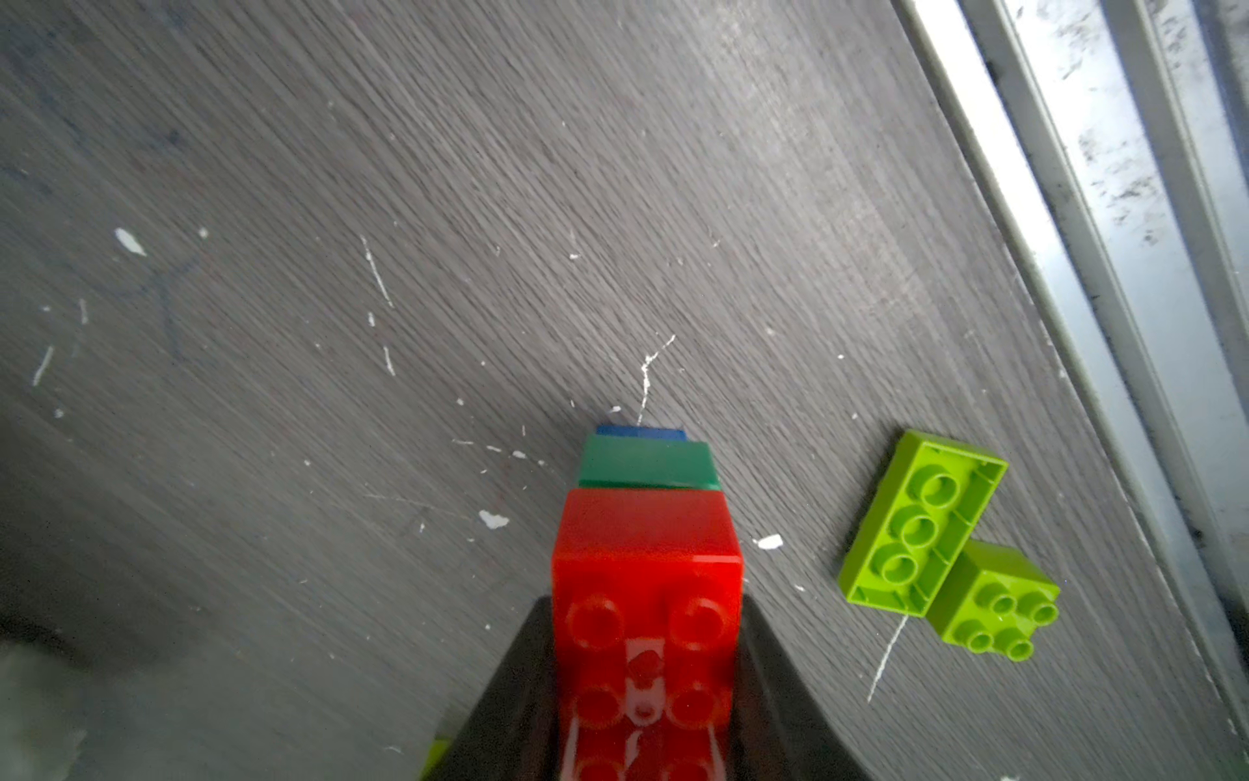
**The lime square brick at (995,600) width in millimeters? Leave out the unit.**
36

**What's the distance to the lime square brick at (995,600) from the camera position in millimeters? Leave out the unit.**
151

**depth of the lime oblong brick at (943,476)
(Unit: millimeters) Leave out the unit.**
153

